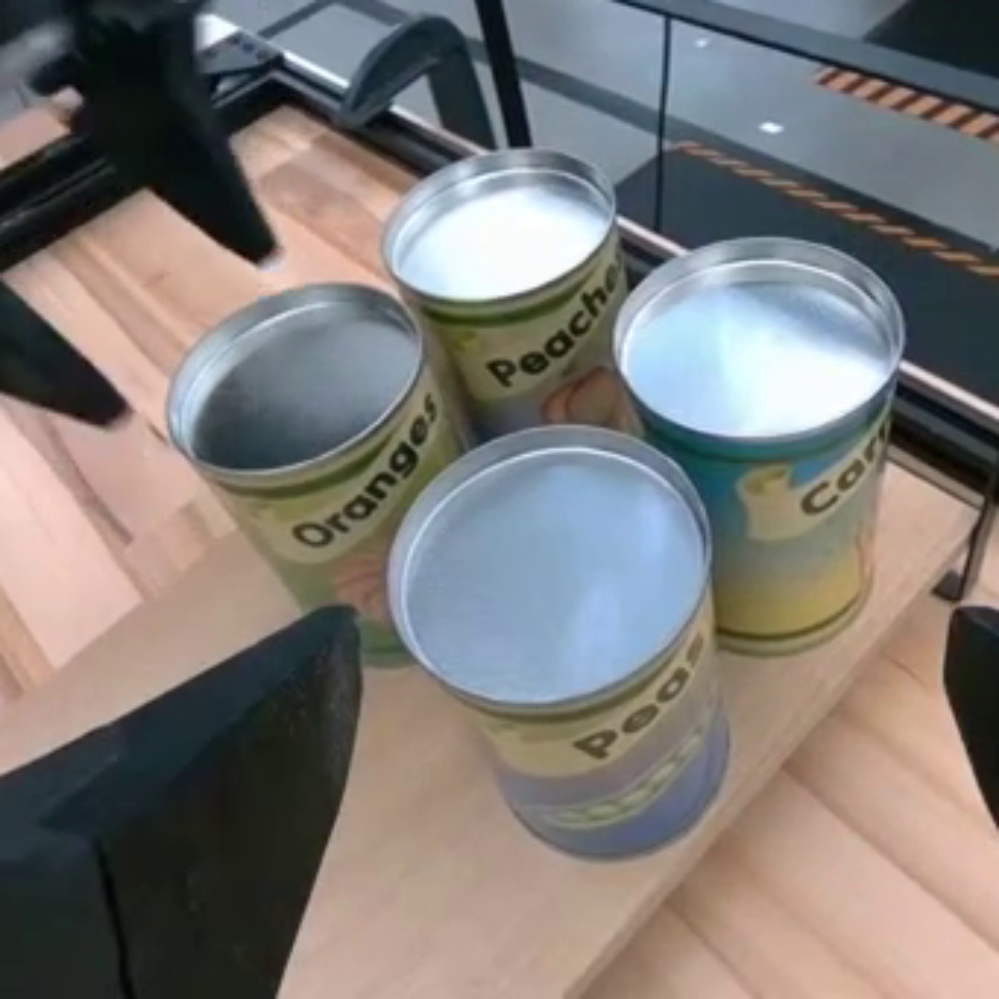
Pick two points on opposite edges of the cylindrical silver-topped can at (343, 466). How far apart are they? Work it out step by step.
Real size ≈ 6.3 cm
Endpoints: (250, 541), (439, 391)
Size in pixels = √((439 − 250)² + (541 − 391)²) = 241 px
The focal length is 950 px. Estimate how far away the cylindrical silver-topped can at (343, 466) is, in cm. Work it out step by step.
Distance = focal length × real size ÷ size in pixels = 950 × 6.3 ÷ 241 = 24.8 cm
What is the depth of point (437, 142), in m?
0.545
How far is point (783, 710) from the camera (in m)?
0.272
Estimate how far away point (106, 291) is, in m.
0.535
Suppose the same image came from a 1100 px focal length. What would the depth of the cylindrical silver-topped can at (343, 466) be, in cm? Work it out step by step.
Distance = focal length × real size ÷ size in pixels = 1100 × 6.3 ÷ 241 = 28.8 cm
